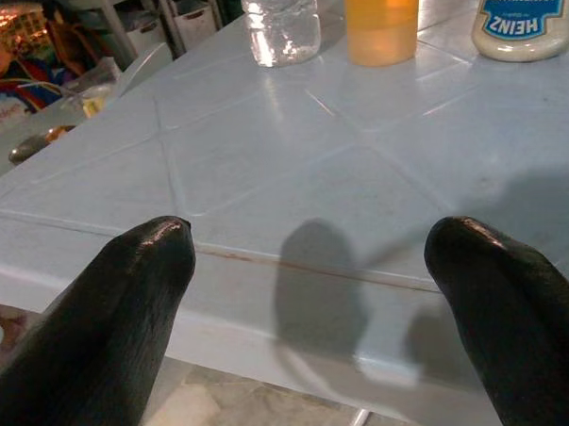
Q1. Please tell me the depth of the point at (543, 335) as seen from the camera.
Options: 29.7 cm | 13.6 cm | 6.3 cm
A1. 6.3 cm

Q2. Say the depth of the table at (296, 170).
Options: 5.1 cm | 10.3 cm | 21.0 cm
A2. 21.0 cm

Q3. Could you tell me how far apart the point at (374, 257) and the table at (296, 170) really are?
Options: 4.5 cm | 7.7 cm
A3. 7.7 cm

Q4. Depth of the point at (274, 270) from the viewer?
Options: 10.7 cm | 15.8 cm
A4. 15.8 cm

